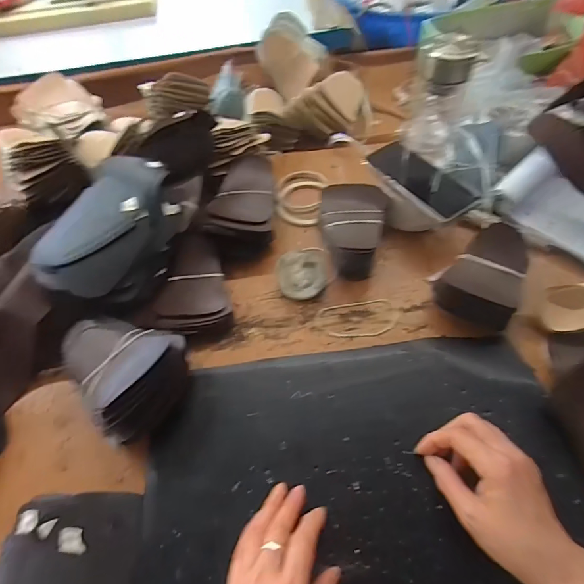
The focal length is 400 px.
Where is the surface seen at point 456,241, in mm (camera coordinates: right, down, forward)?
(226, -69, 551)

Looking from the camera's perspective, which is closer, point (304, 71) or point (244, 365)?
point (244, 365)

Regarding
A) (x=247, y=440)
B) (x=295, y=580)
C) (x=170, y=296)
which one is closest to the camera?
(x=295, y=580)

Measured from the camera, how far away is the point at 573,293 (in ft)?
1.52

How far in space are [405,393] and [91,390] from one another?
328 mm

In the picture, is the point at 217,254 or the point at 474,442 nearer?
the point at 474,442

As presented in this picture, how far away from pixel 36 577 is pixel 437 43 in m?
0.69

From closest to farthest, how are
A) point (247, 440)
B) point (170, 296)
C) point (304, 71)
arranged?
point (247, 440)
point (170, 296)
point (304, 71)

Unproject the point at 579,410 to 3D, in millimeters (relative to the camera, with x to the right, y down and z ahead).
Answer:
(272, 112, 381)

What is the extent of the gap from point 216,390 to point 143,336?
101 millimetres

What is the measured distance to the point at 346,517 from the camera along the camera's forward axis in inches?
14.39

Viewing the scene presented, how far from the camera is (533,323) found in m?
0.47

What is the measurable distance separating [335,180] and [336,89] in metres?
0.20

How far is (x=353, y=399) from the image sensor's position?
42.3 cm

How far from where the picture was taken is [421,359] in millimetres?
442

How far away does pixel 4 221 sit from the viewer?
0.58 meters

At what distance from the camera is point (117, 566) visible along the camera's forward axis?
13.57 inches

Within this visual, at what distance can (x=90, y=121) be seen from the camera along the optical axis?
0.69 meters

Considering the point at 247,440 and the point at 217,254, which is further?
the point at 217,254

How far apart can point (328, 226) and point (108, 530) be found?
1.331ft

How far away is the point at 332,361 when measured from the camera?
45.8cm

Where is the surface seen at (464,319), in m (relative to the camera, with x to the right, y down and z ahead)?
(0.203, 0.033, 0.473)

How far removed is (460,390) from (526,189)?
1.053ft
